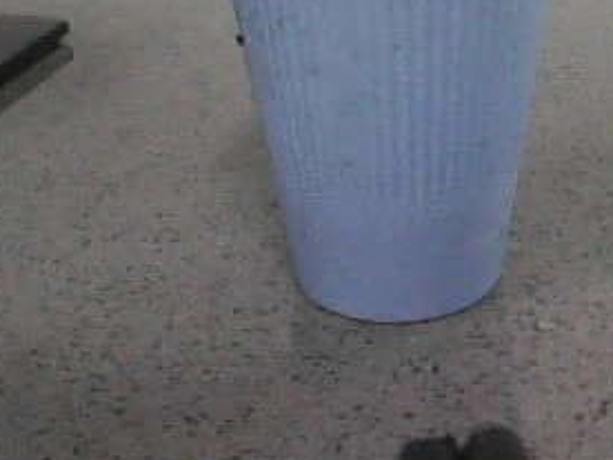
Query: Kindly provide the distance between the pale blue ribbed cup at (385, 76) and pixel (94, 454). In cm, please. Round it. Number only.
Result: 10
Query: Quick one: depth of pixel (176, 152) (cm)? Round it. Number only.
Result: 39
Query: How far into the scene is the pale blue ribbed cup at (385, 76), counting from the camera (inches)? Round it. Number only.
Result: 9
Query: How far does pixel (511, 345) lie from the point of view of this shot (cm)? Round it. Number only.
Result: 26
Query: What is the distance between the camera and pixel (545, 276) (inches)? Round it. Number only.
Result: 12
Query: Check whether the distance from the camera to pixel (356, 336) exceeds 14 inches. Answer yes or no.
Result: No
